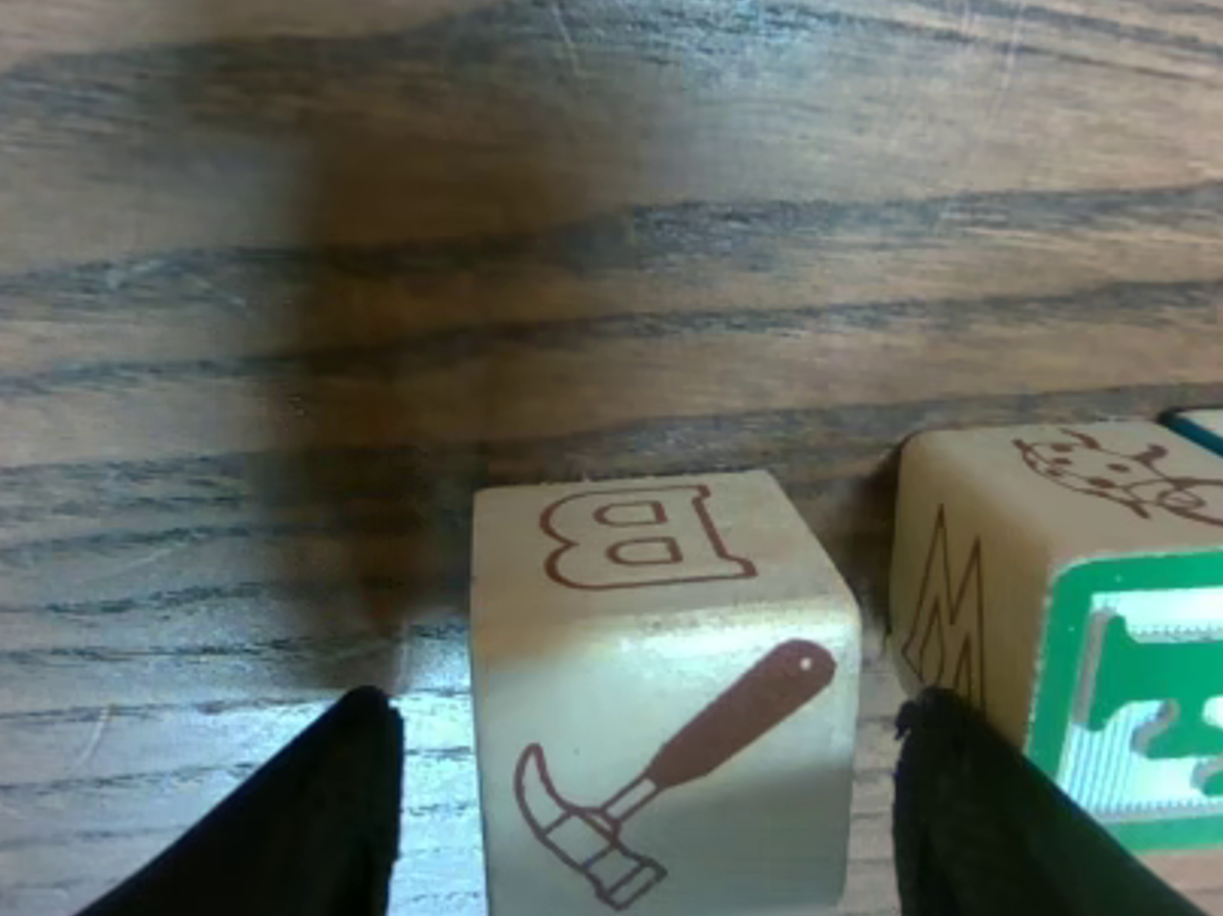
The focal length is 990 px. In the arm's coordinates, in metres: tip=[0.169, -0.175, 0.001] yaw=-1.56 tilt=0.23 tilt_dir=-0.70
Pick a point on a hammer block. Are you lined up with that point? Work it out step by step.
Hammer block: at (666, 608)
Spot straight below the gripper: (627, 745)
Offset right in the image ≈ 0.001 m
Offset up in the image ≈ 0.023 m
Image right, in the arm's axes = (cos(yaw), sin(yaw)) = (cos(-1.56), sin(-1.56)) = (0.011, -1.000)
Image up, in the arm's axes = (-sin(yaw), cos(yaw)) = (1.000, 0.011)
Move = offset right × image right + offset up × image up = 0.001 × (0.011, -1.000) + 0.023 × (1.000, 0.011) = (0.023, -0.001) m
Goal = tip + move = (0.169, -0.175) + (0.023, -0.001) = (0.192, -0.176) m
Distance to move = √(0.023² + (-0.001)²) = 0.023 m
Lined up (within 0.02 m)? 0.023 ≥ 0.02, so no
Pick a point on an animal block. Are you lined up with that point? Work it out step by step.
Animal block: at (1136, 596)
Spot straight below the gripper: (627, 745)
Offset right in the image ≈ 0.039 m
Offset up in the image ≈ 0.022 m
Image right, in the arm's axes = (cos(yaw), sin(yaw)) = (cos(-1.56), sin(-1.56)) = (0.011, -1.000)
Image up, in the arm's axes = (-sin(yaw), cos(yaw)) = (1.000, 0.011)
Move = offset right × image right + offset up × image up = 0.039 × (0.011, -1.000) + 0.022 × (1.000, 0.011) = (0.022, -0.039) m
Goal = tip + move = (0.169, -0.175) + (0.022, -0.039) = (0.191, -0.214) m
Distance to move = √(0.022² + (-0.039)²) = 0.045 m
Lined up (within 0.02 m)? 0.045 ≥ 0.02, so no
